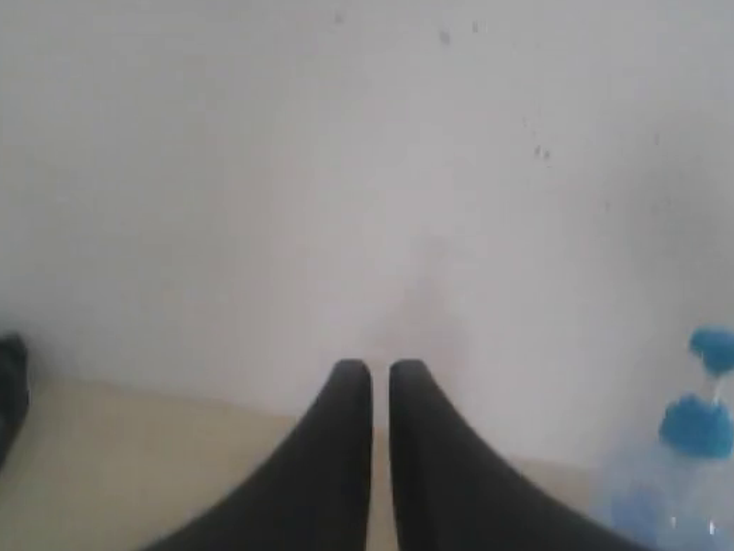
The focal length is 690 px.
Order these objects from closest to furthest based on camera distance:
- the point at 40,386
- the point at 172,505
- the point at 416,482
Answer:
the point at 416,482 < the point at 172,505 < the point at 40,386

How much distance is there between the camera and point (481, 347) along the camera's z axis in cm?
65.2

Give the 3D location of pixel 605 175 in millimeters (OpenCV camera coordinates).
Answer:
(199, -84, 574)

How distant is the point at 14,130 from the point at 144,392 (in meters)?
0.278

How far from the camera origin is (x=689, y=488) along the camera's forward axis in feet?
1.207

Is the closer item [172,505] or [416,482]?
[416,482]

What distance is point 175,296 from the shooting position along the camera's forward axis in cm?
66.8

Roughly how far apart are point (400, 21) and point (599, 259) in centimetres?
26.4

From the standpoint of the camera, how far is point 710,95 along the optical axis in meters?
0.539

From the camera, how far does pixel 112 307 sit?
680 millimetres

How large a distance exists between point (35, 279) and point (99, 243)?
0.078 metres

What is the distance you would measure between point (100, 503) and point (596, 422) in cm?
43.9

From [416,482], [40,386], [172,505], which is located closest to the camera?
[416,482]

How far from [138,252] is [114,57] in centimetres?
17.6

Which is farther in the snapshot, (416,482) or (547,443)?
(547,443)

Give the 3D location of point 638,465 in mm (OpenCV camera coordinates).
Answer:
(147, 103, 379)

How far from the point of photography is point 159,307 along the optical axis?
67.5cm

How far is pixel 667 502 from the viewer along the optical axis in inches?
14.46

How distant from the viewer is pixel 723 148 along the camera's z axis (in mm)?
551

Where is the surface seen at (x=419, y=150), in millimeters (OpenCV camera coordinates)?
(45, -107, 587)

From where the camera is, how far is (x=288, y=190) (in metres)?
0.614

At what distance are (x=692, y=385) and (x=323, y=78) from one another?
1.408ft
